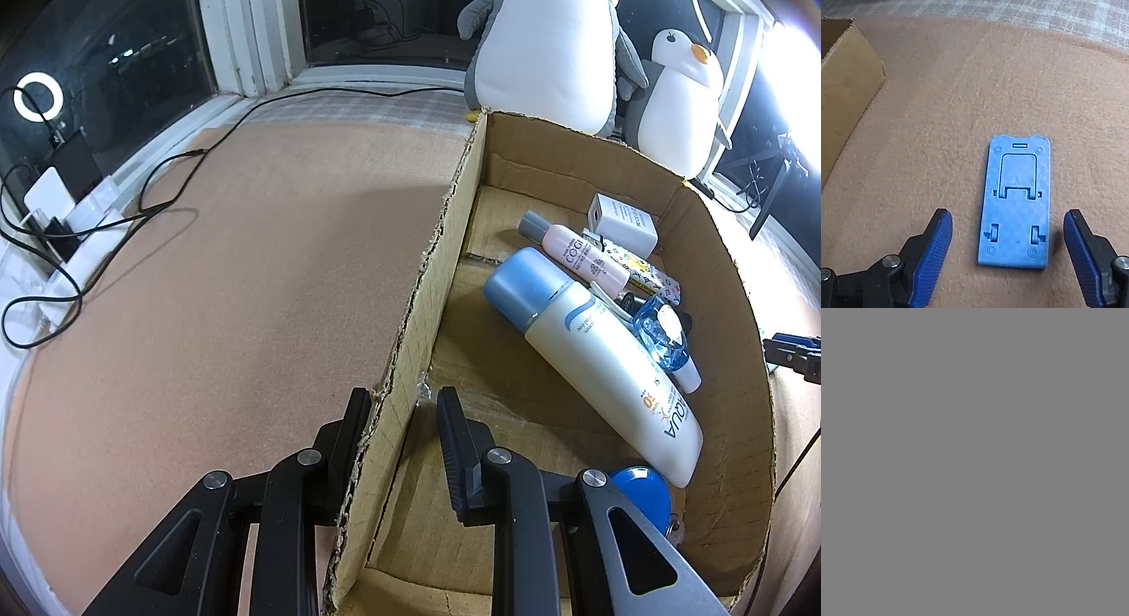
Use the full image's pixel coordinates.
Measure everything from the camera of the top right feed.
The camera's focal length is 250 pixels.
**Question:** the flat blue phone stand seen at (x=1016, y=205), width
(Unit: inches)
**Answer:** 1.4 inches

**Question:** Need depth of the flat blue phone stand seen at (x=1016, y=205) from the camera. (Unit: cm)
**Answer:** 13.1 centimeters

